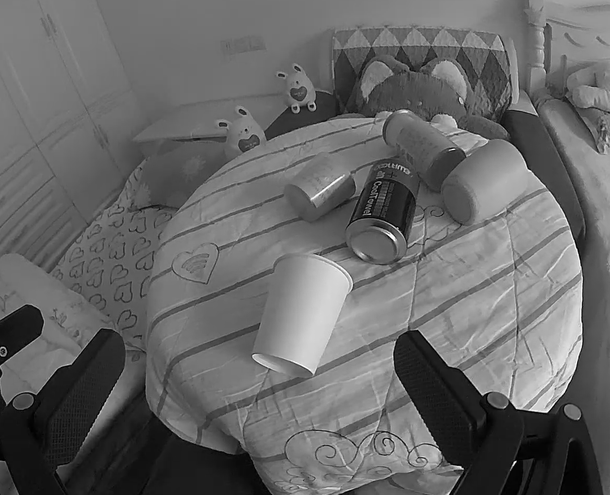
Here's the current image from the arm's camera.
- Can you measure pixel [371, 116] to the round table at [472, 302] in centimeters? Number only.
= 85.8
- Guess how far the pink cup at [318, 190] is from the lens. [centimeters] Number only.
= 36.9
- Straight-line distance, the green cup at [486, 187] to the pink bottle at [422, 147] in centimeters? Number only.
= 10.3
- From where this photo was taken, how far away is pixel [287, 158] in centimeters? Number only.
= 52.1
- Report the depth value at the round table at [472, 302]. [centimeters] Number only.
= 27.5
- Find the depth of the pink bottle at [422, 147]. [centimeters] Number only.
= 38.1
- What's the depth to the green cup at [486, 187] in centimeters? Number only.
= 31.4
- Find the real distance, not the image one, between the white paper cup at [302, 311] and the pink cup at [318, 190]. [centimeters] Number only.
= 17.0
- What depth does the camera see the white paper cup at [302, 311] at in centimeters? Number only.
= 24.4
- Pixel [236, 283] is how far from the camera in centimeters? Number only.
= 34.6
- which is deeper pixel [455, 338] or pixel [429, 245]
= pixel [429, 245]
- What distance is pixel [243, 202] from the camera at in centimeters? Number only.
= 45.1
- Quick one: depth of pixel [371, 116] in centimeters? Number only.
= 98.5
